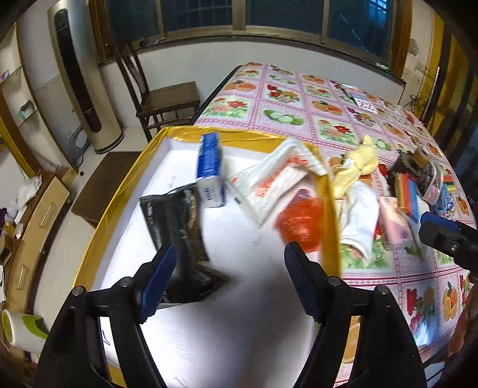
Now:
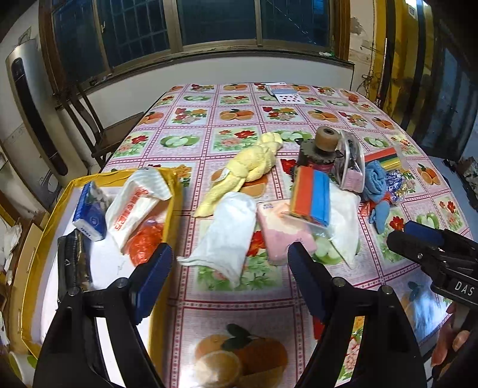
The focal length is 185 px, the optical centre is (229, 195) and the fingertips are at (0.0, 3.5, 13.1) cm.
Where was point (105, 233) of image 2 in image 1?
[224, 199]
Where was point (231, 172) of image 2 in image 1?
[355, 163]
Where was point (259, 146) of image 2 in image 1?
[372, 146]
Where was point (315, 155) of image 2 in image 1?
[411, 167]
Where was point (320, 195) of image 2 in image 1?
[414, 200]
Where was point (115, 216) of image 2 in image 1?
[259, 181]
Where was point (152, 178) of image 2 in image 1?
[303, 149]
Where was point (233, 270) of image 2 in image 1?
[368, 250]
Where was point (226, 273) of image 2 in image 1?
[364, 252]
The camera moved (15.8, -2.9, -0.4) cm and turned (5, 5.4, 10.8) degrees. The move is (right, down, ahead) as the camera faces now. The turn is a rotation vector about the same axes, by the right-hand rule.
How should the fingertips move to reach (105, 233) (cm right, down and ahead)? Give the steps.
Same point in image 1: (224, 199)
Lens distortion: too large to triangulate
Estimated depth ≈ 22.2 cm
Right of the camera ≈ -18.2 cm
Down from the camera ≈ 5.5 cm
Offset = (right, down, depth) - fingertips = (-18.2, 5.5, 22.2) - (0.0, 3.5, 13.1) = (-18.2, 2.0, 9.1) cm
Is that point where the fingertips would close? no
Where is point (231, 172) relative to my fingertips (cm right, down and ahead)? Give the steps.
Same point in image 1: (355, 163)
Lens distortion: too large to triangulate
Estimated depth ≈ 26.1 cm
Right of the camera ≈ 0.2 cm
Down from the camera ≈ -3.4 cm
Offset = (right, down, depth) - fingertips = (0.2, -3.4, 26.1) - (0.0, 3.5, 13.1) = (0.2, -6.9, 13.0) cm
Is that point where the fingertips would close? no
